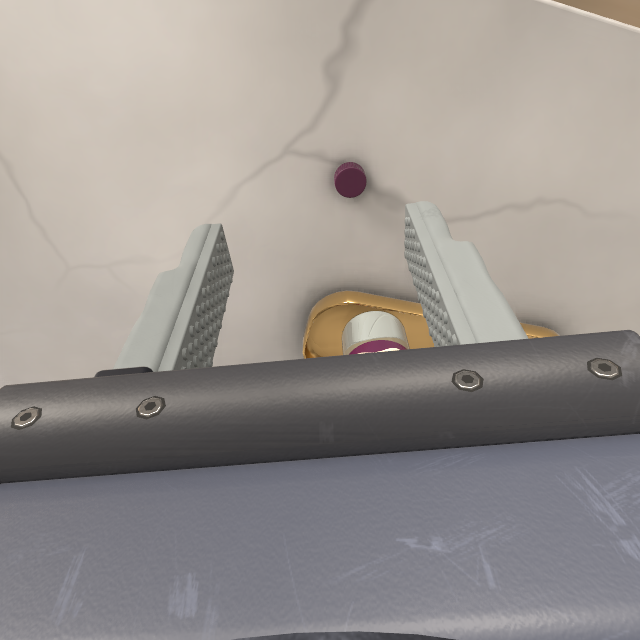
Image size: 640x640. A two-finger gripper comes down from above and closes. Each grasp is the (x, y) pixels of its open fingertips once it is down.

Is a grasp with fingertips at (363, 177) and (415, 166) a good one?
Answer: No

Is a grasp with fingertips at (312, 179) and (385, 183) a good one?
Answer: Yes

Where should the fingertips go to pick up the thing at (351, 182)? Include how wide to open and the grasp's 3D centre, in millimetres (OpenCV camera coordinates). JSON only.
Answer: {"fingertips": [[324, 183], [375, 171]], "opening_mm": 54, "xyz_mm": [31, -149, 481]}

